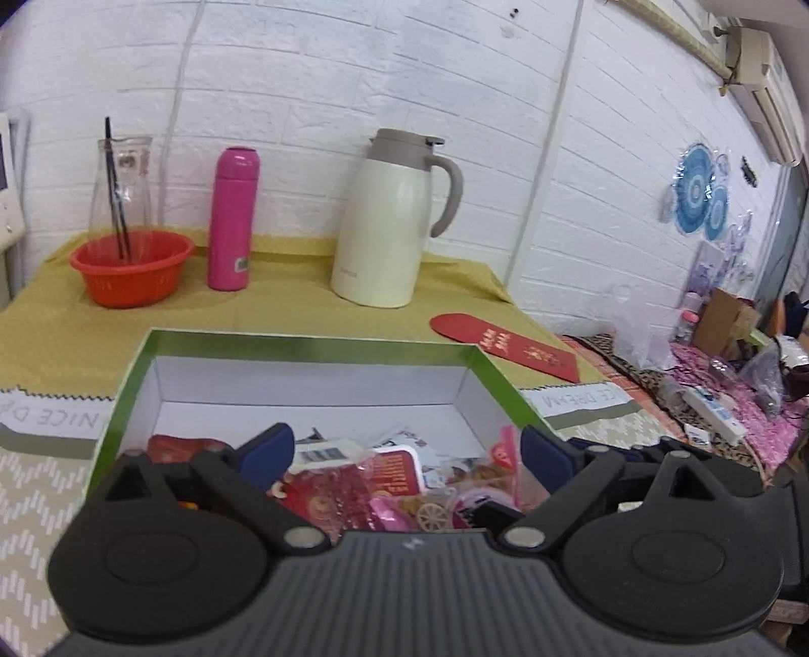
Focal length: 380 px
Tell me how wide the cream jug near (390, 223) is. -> 147 mm
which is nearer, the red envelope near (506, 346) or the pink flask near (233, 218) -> The pink flask
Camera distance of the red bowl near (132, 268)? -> 331 mm
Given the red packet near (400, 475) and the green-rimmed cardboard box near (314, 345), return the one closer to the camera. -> The red packet
